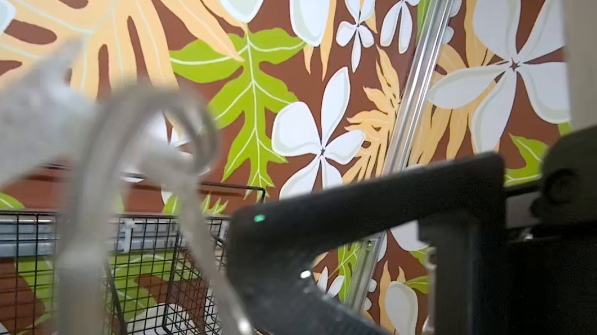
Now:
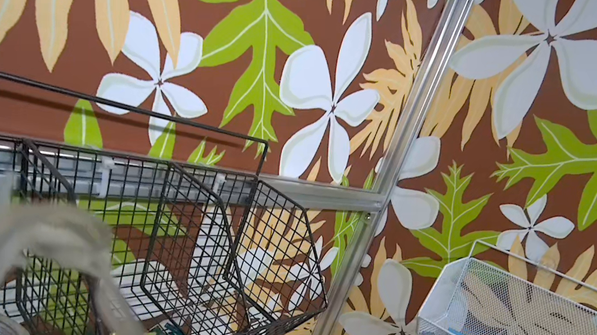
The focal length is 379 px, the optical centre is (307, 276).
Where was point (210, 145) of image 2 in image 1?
[214, 198]
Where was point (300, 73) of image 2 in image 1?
[289, 126]
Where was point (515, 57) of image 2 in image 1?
[485, 85]
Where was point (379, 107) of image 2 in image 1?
[366, 144]
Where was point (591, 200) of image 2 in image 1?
hidden
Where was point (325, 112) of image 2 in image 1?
[315, 156]
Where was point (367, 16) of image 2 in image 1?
[344, 70]
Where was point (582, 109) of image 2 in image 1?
[552, 124]
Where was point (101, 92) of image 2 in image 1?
[120, 167]
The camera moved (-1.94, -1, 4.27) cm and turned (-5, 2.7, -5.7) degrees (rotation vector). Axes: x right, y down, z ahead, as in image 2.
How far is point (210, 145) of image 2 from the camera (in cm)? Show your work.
Same point in image 1: (214, 198)
Lens distortion: small, but non-square pixels can throw off triangulation
Depth ≈ 40.4 cm
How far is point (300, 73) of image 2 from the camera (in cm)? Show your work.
Same point in image 1: (289, 126)
Lens distortion: small, but non-square pixels can throw off triangulation
Depth ≈ 44.7 cm
